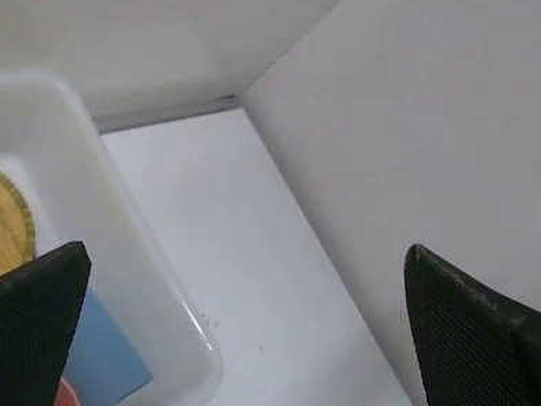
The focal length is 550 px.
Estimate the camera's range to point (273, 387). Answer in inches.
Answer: 29.6 in
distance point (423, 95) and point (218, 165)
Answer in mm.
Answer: 330 mm
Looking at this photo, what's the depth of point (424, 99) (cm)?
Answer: 79.7 cm
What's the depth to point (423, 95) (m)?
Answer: 0.797 m
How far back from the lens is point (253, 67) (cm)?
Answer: 91.3 cm
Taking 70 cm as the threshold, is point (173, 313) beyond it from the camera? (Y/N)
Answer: N
